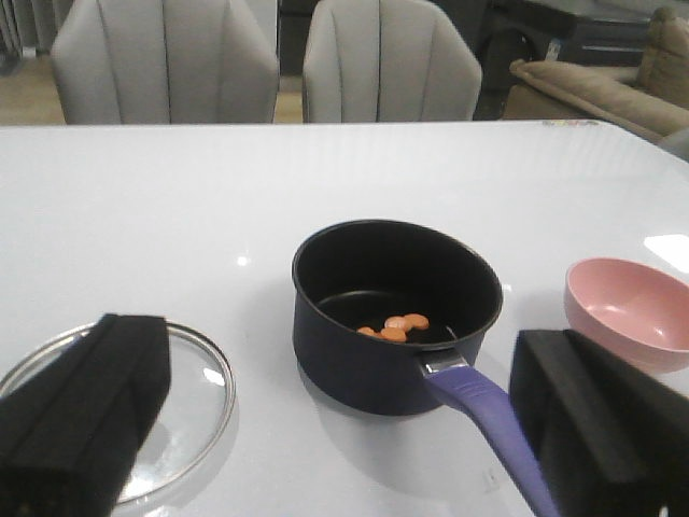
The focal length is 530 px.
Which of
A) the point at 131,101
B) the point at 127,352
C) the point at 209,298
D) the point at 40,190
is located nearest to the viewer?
the point at 127,352

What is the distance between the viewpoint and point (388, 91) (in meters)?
1.42

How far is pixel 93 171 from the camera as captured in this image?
2.272 feet

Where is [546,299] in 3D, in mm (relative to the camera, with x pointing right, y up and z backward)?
(211, -69, -558)

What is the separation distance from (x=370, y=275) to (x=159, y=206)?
0.29 m

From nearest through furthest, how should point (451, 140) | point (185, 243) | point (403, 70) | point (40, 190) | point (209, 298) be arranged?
point (209, 298)
point (185, 243)
point (40, 190)
point (451, 140)
point (403, 70)

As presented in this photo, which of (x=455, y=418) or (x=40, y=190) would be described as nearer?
(x=455, y=418)

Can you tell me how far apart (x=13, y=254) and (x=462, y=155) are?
649 millimetres

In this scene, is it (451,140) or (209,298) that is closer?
(209,298)

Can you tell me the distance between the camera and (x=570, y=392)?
0.08 metres

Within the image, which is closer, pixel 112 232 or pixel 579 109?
pixel 112 232

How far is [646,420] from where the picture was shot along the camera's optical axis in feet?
0.24

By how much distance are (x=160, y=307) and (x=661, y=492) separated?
47.4cm

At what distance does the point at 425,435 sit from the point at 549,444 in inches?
13.38

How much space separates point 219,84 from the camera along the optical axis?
1281mm

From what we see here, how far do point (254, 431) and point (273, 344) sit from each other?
0.09 metres

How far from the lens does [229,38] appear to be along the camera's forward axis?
1241 mm

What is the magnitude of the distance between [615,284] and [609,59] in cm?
177.9

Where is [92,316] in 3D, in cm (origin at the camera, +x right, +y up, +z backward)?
(-22.5, -7.2, -47.2)

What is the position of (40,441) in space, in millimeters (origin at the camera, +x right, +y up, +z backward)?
(-40, -27, -70)

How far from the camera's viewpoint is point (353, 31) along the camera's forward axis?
52.49 inches

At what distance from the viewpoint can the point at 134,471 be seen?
0.36 metres

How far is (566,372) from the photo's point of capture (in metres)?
0.09
